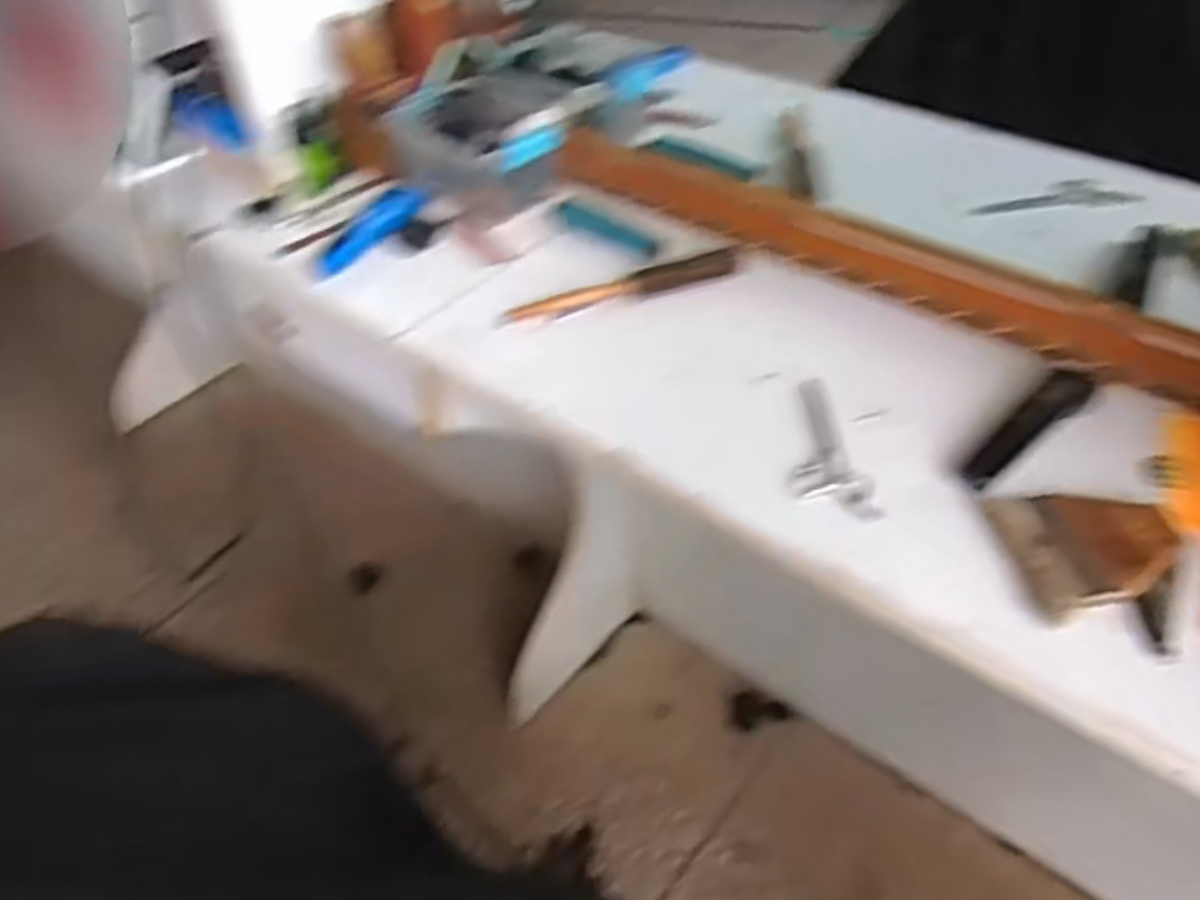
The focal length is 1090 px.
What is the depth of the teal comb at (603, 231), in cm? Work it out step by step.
Endpoints: (554, 206), (661, 252)
Real size: about 13.0 cm
Size in pixels = sqrt((661 - 554)^2 + (252 - 206)^2) = 116 px
Depth = focal length * real size / size in pixels = 1090 * 13.0 / 116 = 122.2 cm
